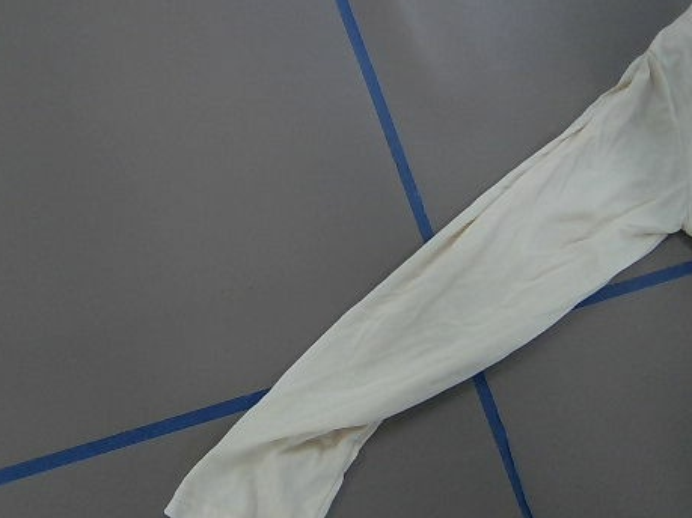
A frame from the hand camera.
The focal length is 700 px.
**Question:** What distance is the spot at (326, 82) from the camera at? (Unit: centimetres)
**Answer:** Approximately 57.1 cm.

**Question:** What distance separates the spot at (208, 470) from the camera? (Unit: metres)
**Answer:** 0.468 m, roughly.

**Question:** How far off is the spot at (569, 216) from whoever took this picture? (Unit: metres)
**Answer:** I'd say 0.569 m.

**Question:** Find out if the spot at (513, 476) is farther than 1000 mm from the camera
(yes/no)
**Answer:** no

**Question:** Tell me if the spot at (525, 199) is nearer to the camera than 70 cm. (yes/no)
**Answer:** yes

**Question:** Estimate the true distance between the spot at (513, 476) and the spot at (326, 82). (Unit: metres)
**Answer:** Approximately 0.334 m.

